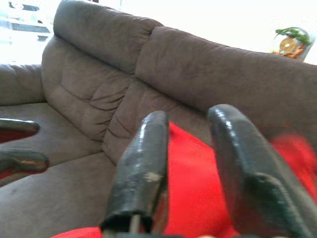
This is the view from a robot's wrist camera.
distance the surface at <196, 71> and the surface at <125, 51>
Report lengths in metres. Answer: 0.337 metres.
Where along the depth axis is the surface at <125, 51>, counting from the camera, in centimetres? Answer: 76.1 centimetres.
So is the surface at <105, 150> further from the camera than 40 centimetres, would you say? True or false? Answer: True.
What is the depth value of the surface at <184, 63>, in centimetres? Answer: 57.3 centimetres.
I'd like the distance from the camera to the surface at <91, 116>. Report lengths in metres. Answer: 0.835 metres.
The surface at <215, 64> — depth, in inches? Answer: 20.4 inches.
